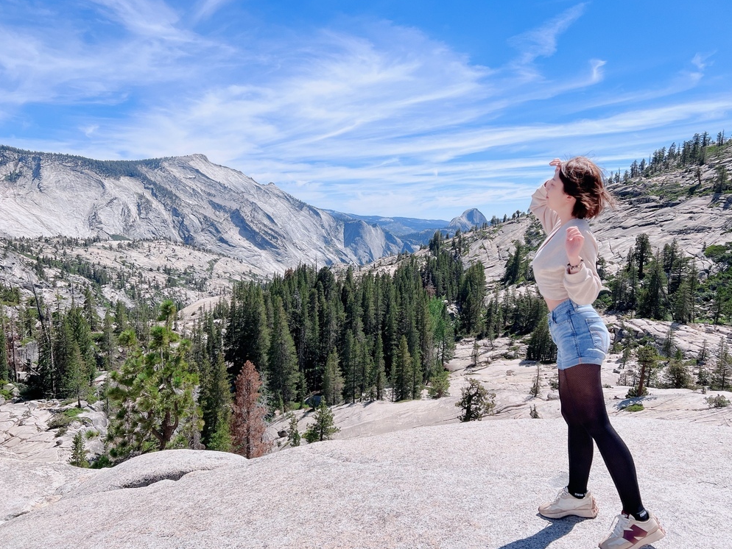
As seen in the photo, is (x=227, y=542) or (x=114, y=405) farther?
(x=114, y=405)

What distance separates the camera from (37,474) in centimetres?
1153

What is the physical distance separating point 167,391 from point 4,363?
7439 centimetres

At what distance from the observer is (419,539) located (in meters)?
4.58

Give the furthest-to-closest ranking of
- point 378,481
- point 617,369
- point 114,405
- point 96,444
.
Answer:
point 617,369 > point 96,444 > point 114,405 > point 378,481

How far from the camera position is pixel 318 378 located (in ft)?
260

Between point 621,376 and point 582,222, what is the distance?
63.9 meters

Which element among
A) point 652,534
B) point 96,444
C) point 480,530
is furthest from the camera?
point 96,444

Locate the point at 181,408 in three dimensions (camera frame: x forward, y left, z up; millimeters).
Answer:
(22682, 10376, -7602)

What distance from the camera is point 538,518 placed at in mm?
4866

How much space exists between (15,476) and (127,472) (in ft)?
13.9

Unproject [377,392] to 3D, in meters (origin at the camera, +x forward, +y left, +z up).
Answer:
(65.95, -1.90, -19.54)

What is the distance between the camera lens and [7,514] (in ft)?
30.8

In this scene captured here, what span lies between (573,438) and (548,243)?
2262 millimetres

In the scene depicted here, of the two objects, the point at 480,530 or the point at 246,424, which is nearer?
the point at 480,530

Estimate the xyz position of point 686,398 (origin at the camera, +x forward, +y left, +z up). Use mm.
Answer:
(25340, -20425, -7939)

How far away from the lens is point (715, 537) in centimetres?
436

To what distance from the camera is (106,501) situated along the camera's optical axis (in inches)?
314

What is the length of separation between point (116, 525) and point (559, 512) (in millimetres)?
6684

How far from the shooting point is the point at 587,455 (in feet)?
15.0

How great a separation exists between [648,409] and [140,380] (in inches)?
1141

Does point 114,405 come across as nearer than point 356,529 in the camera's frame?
No

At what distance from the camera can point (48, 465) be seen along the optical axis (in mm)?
12216
